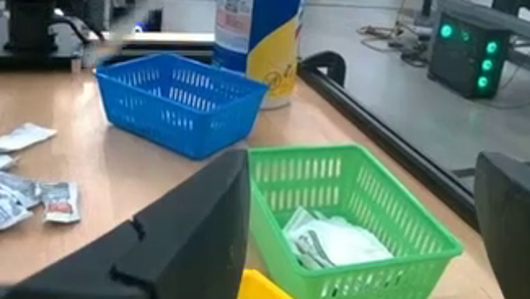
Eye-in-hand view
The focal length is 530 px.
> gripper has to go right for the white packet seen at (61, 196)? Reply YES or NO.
NO
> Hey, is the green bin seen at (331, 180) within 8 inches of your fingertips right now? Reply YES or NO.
NO
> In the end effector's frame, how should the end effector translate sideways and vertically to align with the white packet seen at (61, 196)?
Go 21.1 centimeters to the left and 17.4 centimeters down.
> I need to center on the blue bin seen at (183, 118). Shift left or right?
Confirmed: left.
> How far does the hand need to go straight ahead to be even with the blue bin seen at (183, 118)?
Approximately 37.4 centimeters.
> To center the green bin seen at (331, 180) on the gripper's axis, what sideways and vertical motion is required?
The sideways and vertical offset from the gripper's axis to the green bin seen at (331, 180) is 1.1 centimeters to the right and 17.2 centimeters down.
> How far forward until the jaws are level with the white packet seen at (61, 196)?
27.8 centimeters from the fingertips.
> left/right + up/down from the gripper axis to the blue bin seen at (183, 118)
The in-plane displacement from the gripper axis to the blue bin seen at (183, 118) amounts to 12.9 centimeters to the left and 14.5 centimeters down.
